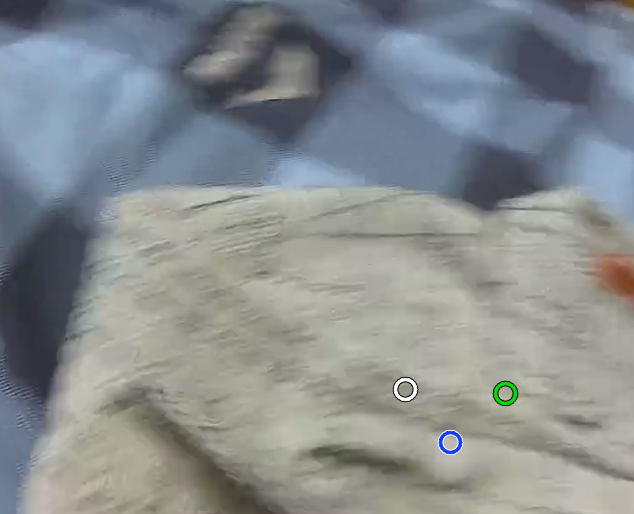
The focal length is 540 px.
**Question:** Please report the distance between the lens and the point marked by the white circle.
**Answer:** That's 18.7 cm.

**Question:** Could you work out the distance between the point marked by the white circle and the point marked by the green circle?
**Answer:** Straight line: 4.3 cm.

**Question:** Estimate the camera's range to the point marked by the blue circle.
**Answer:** The camera is 18.3 cm from the point marked by the blue circle.

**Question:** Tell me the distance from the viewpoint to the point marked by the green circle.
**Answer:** Looks like 19.6 cm.

